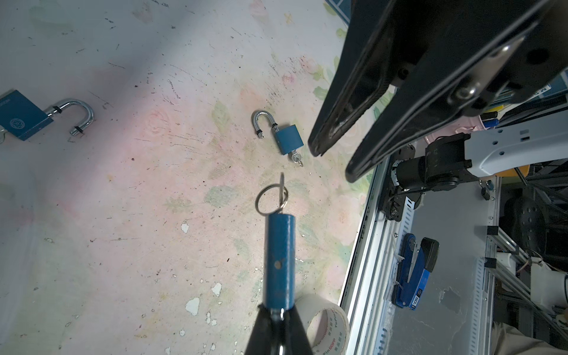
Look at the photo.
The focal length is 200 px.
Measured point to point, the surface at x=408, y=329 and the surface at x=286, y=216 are fifty-four centimetres apart.
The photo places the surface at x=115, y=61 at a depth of twenty-six centimetres.
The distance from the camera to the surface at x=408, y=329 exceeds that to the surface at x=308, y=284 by nine centimetres.
